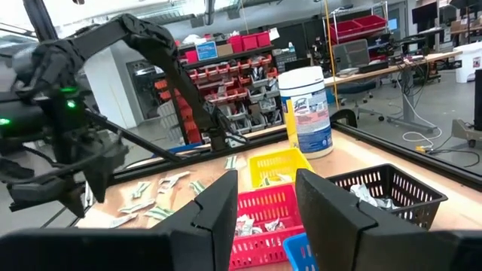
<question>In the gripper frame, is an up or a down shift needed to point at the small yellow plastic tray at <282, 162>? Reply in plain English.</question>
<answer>In the gripper's own frame, the vertical direction toward the small yellow plastic tray at <282, 162> is down.</answer>
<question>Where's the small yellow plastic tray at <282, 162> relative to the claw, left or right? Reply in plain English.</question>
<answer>From the hand's current position, the small yellow plastic tray at <282, 162> is to the right.</answer>
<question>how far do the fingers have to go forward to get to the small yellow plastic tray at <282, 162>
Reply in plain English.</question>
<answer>The along-axis distance from the fingertips to the small yellow plastic tray at <282, 162> works out to 38.1 cm.</answer>
